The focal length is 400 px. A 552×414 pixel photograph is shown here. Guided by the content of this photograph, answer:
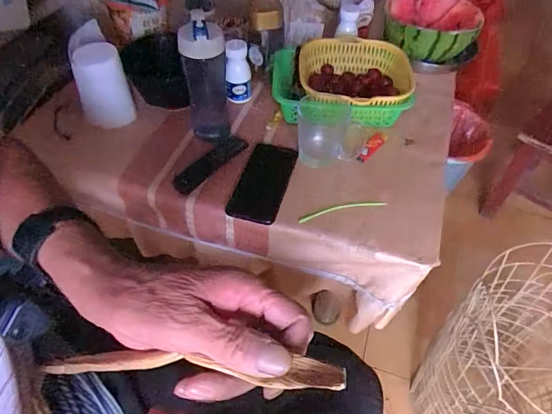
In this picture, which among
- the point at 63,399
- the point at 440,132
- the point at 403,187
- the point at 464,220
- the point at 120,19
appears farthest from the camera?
the point at 464,220

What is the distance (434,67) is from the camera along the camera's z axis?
2.703 feet

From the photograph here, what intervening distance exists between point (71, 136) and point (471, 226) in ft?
3.245

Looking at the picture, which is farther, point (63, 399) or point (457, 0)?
point (457, 0)

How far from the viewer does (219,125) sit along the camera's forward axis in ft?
2.363

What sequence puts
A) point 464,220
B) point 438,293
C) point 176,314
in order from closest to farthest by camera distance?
point 176,314 < point 438,293 < point 464,220

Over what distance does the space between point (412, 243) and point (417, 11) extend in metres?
0.575

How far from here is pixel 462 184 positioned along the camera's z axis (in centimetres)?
113.3

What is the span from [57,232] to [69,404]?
19.6cm

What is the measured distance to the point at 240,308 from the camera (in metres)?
0.250

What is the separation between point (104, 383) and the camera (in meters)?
0.410

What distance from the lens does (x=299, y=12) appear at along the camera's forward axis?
0.953m

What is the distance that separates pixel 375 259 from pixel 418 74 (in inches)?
18.00

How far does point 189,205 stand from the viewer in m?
0.627

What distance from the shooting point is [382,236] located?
58.4 centimetres

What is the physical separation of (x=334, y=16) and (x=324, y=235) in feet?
2.131

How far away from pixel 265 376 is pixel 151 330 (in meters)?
0.071

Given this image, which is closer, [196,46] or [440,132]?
[196,46]

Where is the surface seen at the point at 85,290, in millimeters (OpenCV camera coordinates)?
(-119, 53, 253)

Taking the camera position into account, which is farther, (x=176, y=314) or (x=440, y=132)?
(x=440, y=132)

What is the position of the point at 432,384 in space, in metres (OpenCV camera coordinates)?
(0.272, 0.308, 0.702)

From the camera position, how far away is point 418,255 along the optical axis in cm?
56.4

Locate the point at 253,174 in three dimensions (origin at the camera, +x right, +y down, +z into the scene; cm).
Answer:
(-3.7, -5.2, 65.8)
